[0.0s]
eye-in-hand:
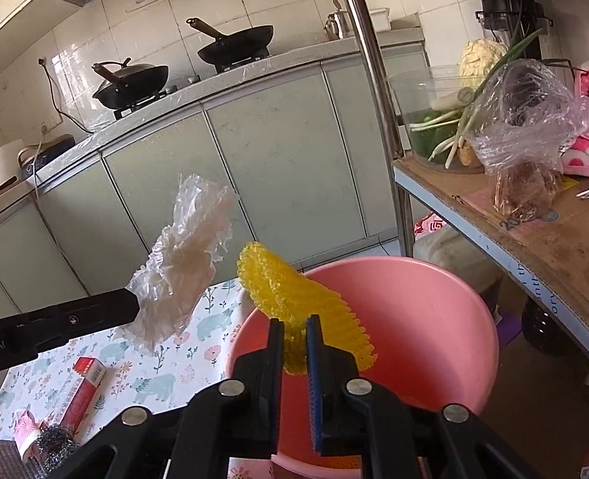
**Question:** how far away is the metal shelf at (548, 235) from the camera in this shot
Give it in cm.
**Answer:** about 24.7 centimetres

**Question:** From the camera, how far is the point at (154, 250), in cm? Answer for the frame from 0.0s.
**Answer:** about 16.8 centimetres

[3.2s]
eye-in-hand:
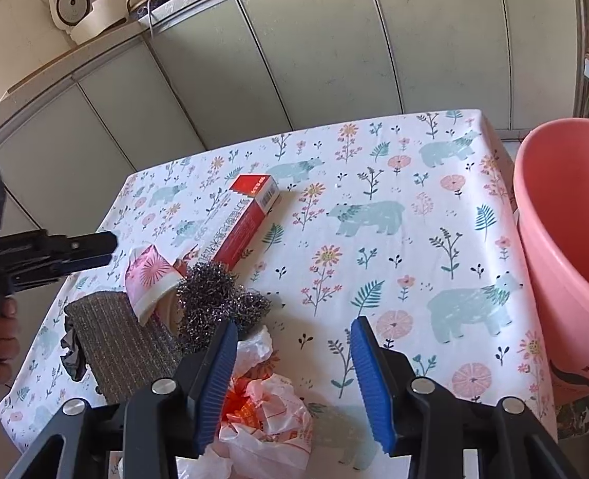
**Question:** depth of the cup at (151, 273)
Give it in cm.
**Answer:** about 23.1 centimetres

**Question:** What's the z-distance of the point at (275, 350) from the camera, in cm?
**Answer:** about 20.2 centimetres

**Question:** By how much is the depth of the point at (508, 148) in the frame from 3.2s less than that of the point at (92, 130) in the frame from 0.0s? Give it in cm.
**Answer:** 45.0 centimetres

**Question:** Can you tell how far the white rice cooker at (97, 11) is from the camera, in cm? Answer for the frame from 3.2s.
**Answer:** about 87.3 centimetres

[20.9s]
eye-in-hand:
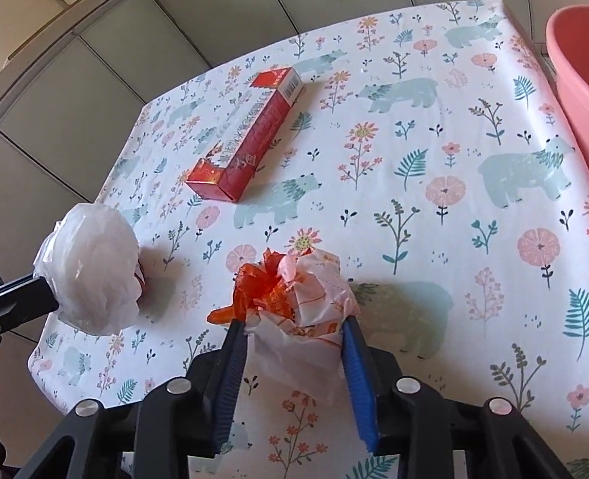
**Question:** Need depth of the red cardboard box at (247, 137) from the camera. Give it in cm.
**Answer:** about 23.4 centimetres

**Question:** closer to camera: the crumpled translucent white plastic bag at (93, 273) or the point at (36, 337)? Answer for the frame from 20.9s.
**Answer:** the crumpled translucent white plastic bag at (93, 273)

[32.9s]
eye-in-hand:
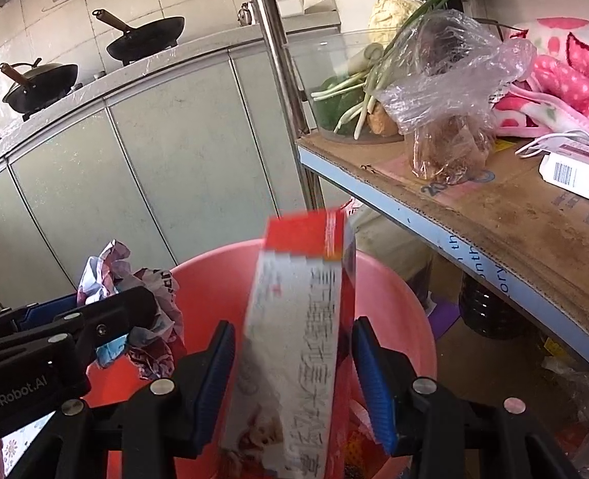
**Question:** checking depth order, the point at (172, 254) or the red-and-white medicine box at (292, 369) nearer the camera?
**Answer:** the red-and-white medicine box at (292, 369)

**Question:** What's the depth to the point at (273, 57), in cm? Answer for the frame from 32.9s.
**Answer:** about 45.6 centimetres

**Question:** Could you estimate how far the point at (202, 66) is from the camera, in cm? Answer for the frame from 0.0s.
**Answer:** about 131.4 centimetres

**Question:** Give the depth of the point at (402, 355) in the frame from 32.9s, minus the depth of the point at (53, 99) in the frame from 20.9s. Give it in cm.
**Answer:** -45.4 centimetres

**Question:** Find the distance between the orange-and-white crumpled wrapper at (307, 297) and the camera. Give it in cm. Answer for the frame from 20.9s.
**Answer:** about 12.2 centimetres

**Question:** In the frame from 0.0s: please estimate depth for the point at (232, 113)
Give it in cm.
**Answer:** about 92.5 centimetres

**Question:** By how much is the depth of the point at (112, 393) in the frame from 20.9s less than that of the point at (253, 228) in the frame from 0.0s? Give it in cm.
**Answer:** 92.2 centimetres

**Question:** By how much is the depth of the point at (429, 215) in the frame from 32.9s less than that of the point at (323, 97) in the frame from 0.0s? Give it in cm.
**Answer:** 68.2 centimetres

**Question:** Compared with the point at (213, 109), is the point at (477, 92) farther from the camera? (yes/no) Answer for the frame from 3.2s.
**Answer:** no

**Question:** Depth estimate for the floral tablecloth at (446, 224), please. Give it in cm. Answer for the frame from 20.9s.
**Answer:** about 15.1 centimetres

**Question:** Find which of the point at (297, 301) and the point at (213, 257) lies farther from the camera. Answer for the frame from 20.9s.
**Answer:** the point at (213, 257)

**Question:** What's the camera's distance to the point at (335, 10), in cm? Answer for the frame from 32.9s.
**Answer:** about 84.3 centimetres

